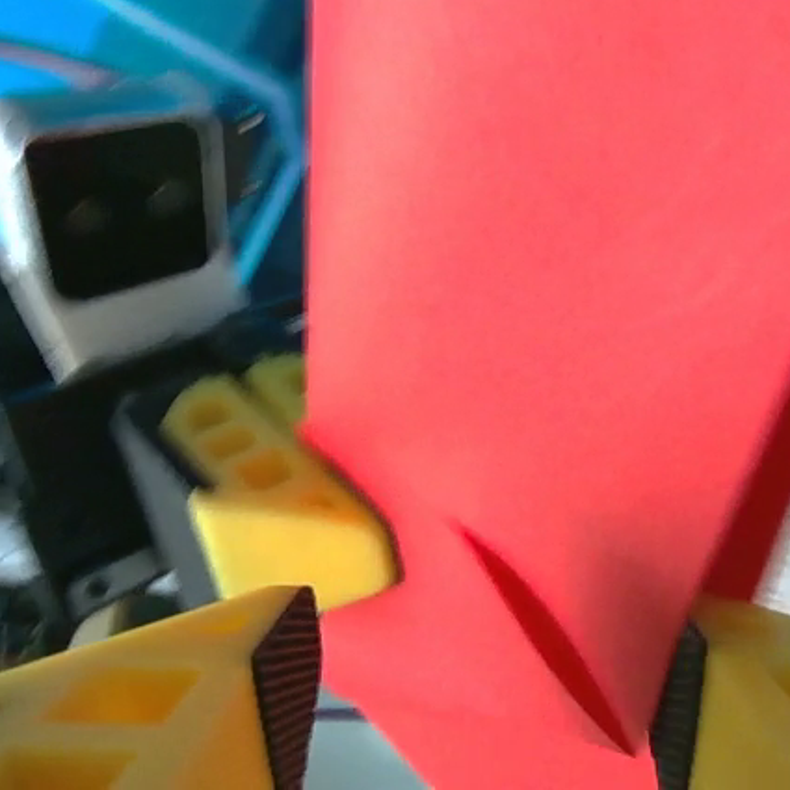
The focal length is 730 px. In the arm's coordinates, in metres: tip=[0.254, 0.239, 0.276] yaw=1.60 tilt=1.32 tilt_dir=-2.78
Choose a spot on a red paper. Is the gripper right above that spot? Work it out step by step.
Red paper: pixel (549, 296)
Going straight down, the gripper lands at: (563, 644)
Error right in the image: about 0.030 m
Error up in the image: about 0.028 m
Image right, in the arm's axes = (cos(yaw), sin(yaw)) = (cos(1.60), sin(1.60)) = (-0.029, 1.000)
Image up, in the arm's axes = (-sin(yaw), cos(yaw)) = (-1.000, -0.029)
Move = error right * image right + error up * image up = 0.030 * (-0.029, 1.000) + 0.028 * (-1.000, -0.029) = (-0.029, 0.029) m
Target = tip + move = (0.254, 0.239) + (-0.029, 0.029) = (0.225, 0.268) m
Distance to move = sqrt((-0.029)^2 + 0.029^2) = 0.041 m
Lined up (within 0.02 m)? 0.041 >= 0.02, so no
